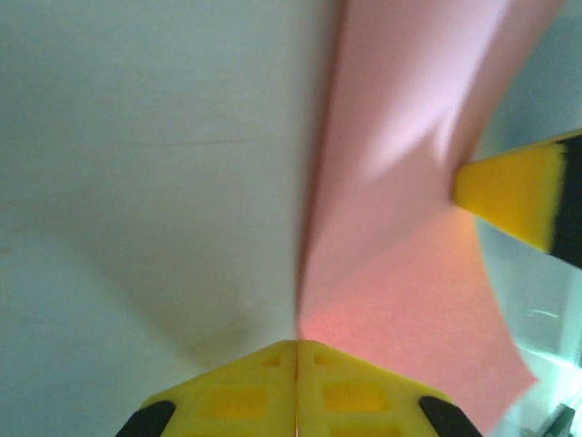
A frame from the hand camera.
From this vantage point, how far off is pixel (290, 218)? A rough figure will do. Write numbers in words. ten centimetres
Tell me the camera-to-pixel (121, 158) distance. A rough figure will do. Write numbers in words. seven centimetres
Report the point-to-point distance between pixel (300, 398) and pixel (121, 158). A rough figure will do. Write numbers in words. five centimetres
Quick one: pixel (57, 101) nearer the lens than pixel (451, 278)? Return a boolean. true
